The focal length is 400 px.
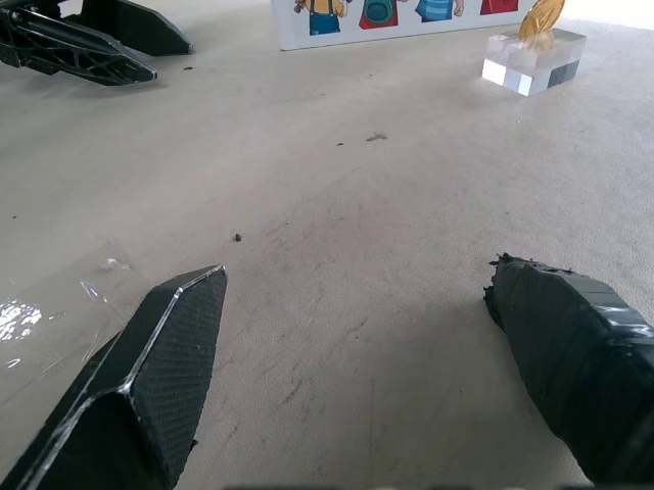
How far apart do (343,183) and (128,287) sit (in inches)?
3.18

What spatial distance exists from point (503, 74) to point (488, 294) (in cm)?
13.2

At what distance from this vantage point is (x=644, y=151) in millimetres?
142

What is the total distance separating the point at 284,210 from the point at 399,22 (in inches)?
6.71

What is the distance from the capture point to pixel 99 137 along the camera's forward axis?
0.196 metres

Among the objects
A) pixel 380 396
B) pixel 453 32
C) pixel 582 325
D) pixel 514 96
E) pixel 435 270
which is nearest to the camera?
pixel 582 325

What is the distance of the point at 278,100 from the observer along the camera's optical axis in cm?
20.4

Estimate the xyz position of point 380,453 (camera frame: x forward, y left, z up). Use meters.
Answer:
(0.082, -0.012, -0.043)

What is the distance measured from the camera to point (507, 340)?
0.097m

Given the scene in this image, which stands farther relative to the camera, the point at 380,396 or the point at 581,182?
the point at 581,182

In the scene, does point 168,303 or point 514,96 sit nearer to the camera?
point 168,303

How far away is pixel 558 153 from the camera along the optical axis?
14.7 centimetres

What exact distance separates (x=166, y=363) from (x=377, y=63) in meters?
0.206

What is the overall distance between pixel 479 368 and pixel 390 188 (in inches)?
2.81

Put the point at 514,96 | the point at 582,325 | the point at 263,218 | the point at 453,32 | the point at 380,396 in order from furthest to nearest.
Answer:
the point at 453,32 → the point at 514,96 → the point at 263,218 → the point at 380,396 → the point at 582,325

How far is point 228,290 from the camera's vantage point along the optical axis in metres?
0.119

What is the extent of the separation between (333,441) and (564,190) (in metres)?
0.109

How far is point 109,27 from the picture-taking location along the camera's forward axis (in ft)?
0.849

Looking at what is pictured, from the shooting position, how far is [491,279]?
0.363 feet

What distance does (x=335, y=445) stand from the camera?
85mm

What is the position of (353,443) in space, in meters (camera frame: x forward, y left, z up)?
(0.085, -0.007, -0.042)

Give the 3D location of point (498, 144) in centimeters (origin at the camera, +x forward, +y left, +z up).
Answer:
(15.6, -6.9, 4.0)

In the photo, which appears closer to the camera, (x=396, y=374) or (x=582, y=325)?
(x=582, y=325)
